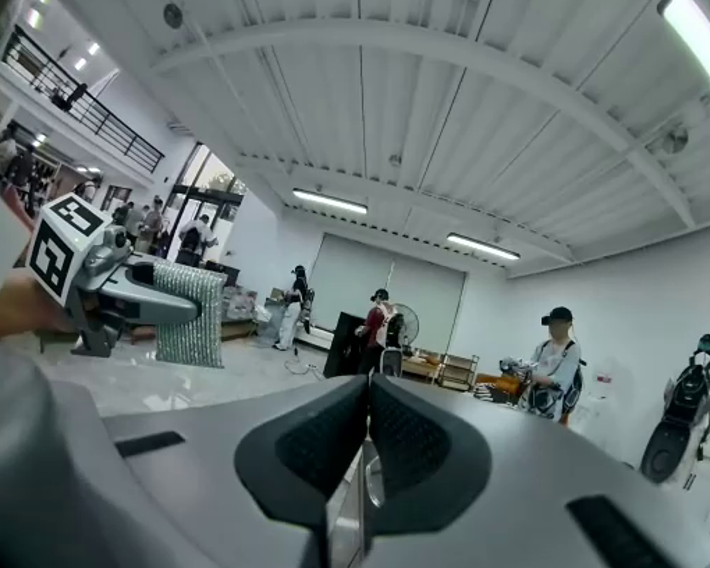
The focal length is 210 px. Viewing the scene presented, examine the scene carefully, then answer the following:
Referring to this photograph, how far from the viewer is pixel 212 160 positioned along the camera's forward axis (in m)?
5.267

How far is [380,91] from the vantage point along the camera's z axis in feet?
4.215

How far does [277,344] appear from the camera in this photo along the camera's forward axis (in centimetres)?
373.3

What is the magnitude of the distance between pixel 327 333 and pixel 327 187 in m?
2.861

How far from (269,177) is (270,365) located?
10.336 feet

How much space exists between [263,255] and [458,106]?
4593mm

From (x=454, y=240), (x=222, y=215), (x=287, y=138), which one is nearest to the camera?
(x=287, y=138)

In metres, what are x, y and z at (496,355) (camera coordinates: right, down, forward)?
(2.991, 1.590, 3.824)

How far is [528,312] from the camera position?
3.213 m

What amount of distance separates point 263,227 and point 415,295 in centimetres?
386.7

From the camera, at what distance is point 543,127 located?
96.8 centimetres

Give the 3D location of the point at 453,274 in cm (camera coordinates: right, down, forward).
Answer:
(221.7, -19.1, 443.1)

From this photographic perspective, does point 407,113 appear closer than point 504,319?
Yes

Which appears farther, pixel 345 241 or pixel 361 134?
pixel 345 241

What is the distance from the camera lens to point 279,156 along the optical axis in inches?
105.81

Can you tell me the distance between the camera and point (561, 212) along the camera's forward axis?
172.3 centimetres

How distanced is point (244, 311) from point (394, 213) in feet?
11.380

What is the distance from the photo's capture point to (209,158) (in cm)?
530.2

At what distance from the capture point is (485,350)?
4090mm

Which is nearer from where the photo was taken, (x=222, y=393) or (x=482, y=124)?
(x=482, y=124)

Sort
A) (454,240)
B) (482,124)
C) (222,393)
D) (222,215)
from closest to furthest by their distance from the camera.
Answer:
(482,124)
(222,393)
(454,240)
(222,215)

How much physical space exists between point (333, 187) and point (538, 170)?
257.2cm

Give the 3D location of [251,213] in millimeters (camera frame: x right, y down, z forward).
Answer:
(-2600, -1708, 4820)
